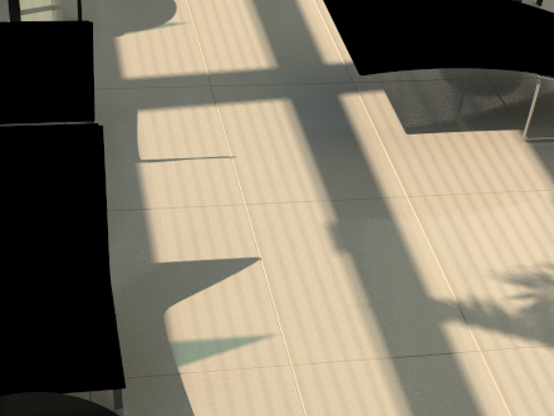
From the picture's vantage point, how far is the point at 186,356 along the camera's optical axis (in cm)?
444

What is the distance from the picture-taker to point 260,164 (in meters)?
5.64

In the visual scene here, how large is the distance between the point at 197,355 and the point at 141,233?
2.81 feet

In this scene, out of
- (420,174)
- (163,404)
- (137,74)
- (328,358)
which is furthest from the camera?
(137,74)

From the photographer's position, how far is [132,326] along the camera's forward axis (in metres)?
4.57

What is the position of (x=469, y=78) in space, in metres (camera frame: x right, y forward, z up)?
(1.12, 6.56, 0.74)

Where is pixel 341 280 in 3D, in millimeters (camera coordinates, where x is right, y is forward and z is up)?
(288, 4922, -331)

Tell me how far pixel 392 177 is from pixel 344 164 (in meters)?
0.26

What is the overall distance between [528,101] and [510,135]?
1.37ft

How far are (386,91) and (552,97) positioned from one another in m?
0.97

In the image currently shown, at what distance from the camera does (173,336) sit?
4.53 m

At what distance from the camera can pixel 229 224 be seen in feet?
17.1

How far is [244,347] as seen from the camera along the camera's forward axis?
178 inches

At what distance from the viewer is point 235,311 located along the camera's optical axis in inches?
185

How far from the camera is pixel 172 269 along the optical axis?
4.90 meters

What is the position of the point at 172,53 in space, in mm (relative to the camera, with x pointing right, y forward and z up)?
(-606, 6518, 882)

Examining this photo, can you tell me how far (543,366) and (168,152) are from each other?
2.21 metres

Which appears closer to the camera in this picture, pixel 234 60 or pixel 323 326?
pixel 323 326

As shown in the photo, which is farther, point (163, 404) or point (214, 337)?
point (214, 337)

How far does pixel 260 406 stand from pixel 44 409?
130cm

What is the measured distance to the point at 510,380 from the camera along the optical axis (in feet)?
14.7

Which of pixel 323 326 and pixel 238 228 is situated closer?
pixel 323 326

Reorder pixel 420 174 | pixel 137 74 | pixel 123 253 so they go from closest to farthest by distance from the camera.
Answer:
pixel 123 253, pixel 420 174, pixel 137 74
